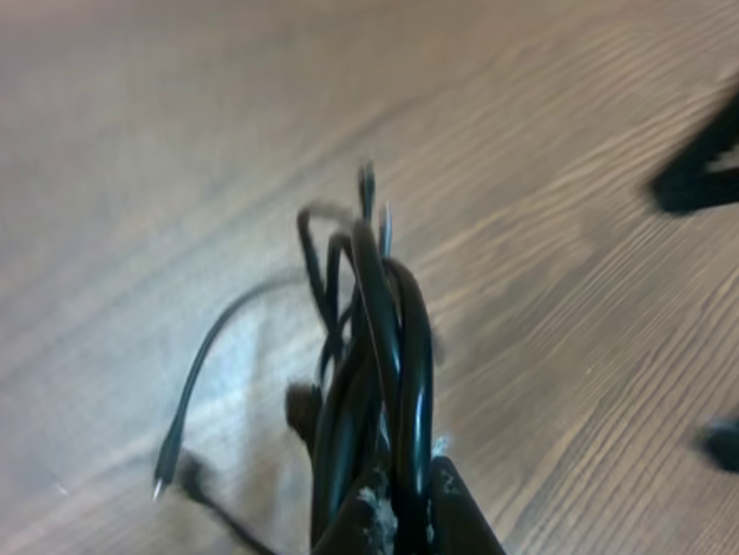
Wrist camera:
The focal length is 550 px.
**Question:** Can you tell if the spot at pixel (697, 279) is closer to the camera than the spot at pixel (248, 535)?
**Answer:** no

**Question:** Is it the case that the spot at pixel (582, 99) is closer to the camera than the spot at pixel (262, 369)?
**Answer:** no

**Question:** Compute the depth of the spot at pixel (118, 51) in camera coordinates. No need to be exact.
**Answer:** 398mm

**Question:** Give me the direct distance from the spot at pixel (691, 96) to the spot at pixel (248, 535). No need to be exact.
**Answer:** 571mm

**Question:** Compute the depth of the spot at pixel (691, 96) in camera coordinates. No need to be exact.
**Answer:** 538mm

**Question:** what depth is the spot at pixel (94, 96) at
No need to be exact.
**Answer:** 383mm

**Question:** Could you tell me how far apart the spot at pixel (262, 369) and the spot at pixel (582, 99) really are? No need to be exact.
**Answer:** 379mm

